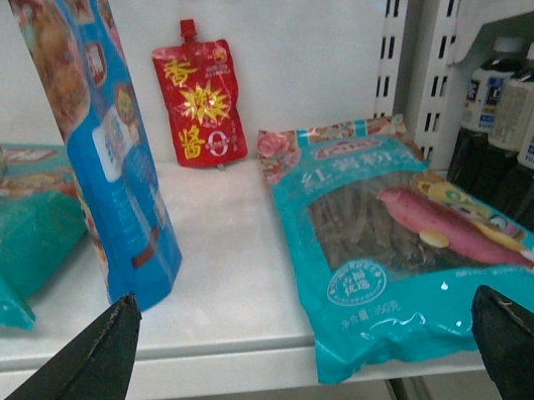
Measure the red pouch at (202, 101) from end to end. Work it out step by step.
Actual span ≈ 17.3 cm
Endpoints: (182, 20), (218, 164)
Span in pixels = sqrt((218 - 182)^2 + (164 - 20)^2) = 148 px
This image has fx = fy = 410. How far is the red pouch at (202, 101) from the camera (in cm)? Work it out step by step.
Depth = focal length * actual span / span in pixels = 410 * 17.3 / 148 = 47.9 cm
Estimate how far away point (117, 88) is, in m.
0.281
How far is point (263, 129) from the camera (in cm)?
54.5
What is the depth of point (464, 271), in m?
0.270
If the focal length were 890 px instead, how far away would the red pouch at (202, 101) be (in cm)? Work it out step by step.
Depth = focal length * actual span / span in pixels = 890 * 17.3 / 148 = 104.0 cm
